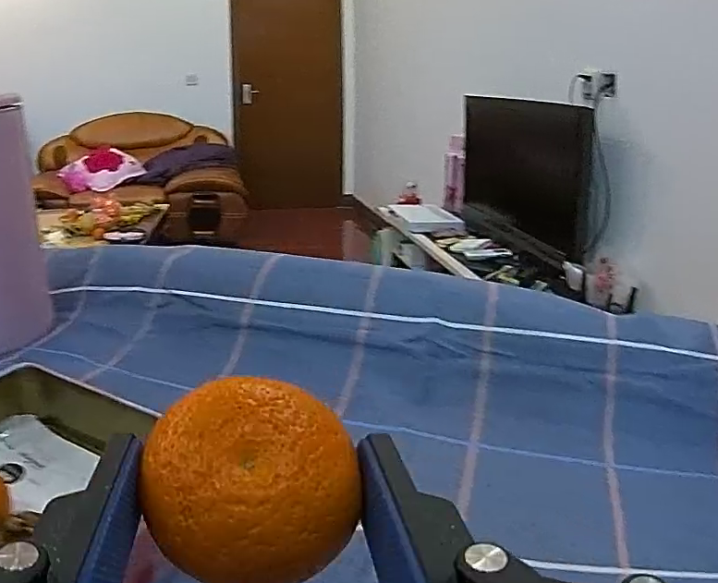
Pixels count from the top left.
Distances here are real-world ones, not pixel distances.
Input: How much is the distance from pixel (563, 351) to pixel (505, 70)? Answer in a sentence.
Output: The vector from pixel (563, 351) to pixel (505, 70) has a length of 2.01 metres.
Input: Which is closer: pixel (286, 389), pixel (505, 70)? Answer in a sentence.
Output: Of pixel (286, 389) and pixel (505, 70), the camera is closer to pixel (286, 389).
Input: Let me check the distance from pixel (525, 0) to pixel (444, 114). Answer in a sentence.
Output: The estimated distance from pixel (444, 114) to pixel (525, 0) is 0.90 metres.
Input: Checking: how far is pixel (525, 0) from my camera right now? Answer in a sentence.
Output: In camera coordinates, pixel (525, 0) has a depth of 1.86 metres.
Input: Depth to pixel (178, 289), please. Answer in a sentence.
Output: Pixel (178, 289) is at a depth of 0.45 metres.
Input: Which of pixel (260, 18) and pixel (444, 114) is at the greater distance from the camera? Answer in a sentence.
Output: Comparing pixel (260, 18) with pixel (444, 114), the object at greater depth is pixel (260, 18).
